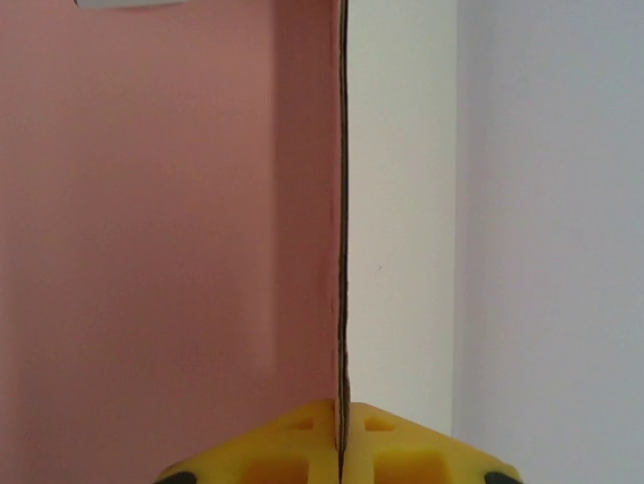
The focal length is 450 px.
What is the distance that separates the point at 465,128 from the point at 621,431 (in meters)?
0.348

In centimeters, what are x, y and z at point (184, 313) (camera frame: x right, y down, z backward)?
(-4.9, 2.5, -15.9)

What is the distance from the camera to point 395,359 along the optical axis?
1.154ft

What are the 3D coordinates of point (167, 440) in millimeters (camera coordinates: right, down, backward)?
(-54, 70, -155)

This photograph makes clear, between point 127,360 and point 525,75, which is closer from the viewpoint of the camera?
point 127,360

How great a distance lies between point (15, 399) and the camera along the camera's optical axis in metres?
0.138

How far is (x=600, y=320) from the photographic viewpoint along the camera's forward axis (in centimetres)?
42.7

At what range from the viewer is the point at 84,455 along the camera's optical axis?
0.146 m

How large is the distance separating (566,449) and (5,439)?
50.4cm

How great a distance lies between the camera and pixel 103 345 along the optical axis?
148 millimetres

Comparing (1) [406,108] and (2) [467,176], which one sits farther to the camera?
(2) [467,176]

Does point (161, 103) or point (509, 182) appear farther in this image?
point (509, 182)

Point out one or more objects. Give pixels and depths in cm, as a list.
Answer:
- pink card [152,231]: 15.4 cm

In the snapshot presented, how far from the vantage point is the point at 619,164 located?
407 mm

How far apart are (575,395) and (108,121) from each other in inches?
19.28

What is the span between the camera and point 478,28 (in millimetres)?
471

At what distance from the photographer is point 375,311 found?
12.54 inches

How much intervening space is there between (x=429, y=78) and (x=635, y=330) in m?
0.306
